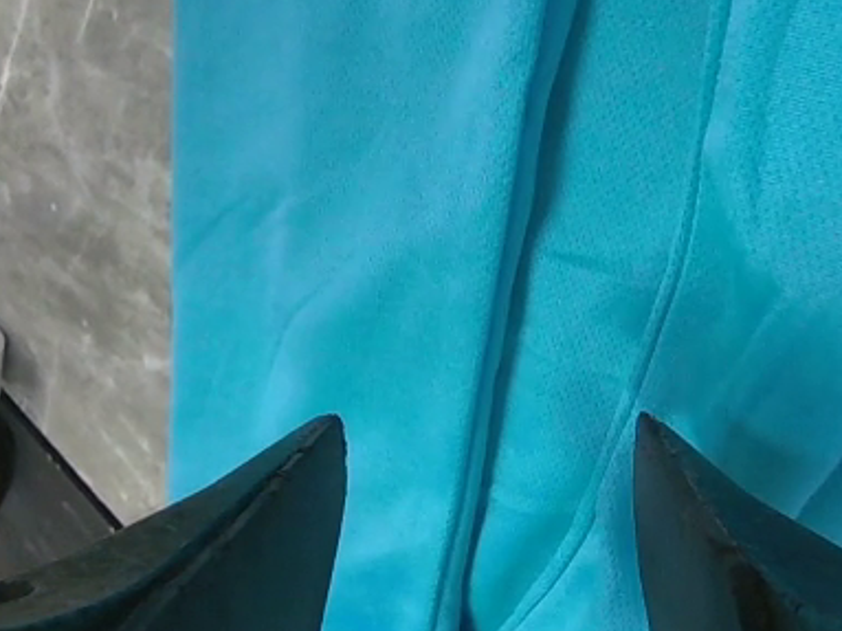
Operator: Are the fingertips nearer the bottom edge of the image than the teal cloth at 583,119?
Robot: yes
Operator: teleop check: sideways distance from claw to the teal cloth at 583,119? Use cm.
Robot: 1.8 cm to the right
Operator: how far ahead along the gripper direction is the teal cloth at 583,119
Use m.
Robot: 0.063 m
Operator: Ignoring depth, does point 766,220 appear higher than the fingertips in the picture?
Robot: yes
